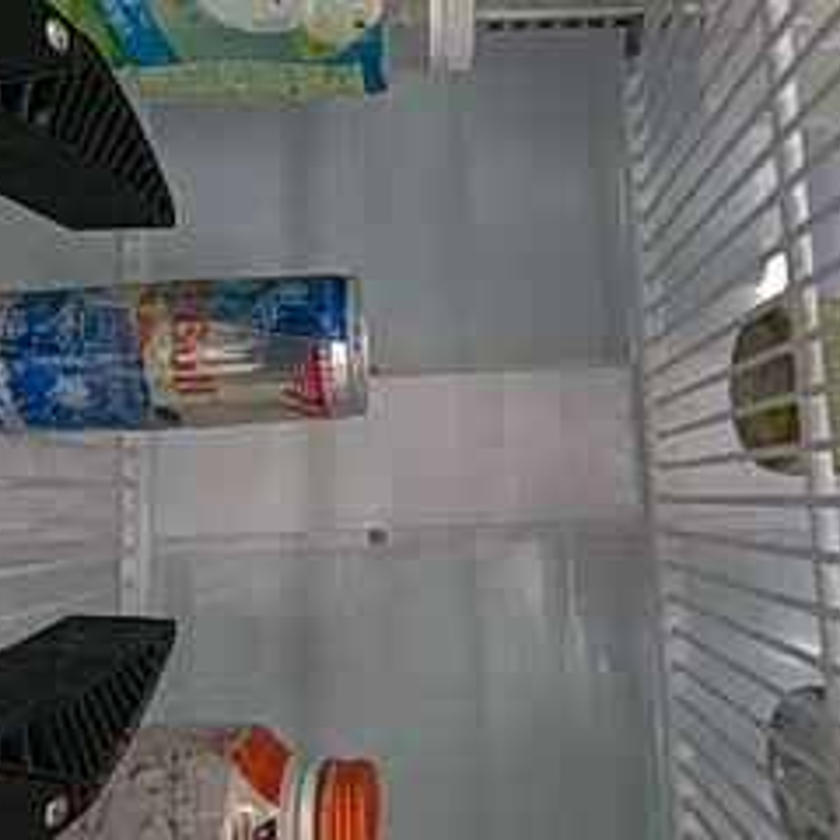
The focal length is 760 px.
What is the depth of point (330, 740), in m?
0.402
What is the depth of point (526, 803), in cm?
39.6
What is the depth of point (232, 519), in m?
0.409
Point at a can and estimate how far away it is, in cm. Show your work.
Location: (190, 355)
Edge pixels: (162, 285), (169, 425)
Apparent size = sqrt((169 - 162)^2 + (425 - 285)^2) = 140 px
Actual size ≈ 4.8 cm
Depth = focal length * actual size / apparent size = 760 * 4.8 / 140 = 26.1 cm
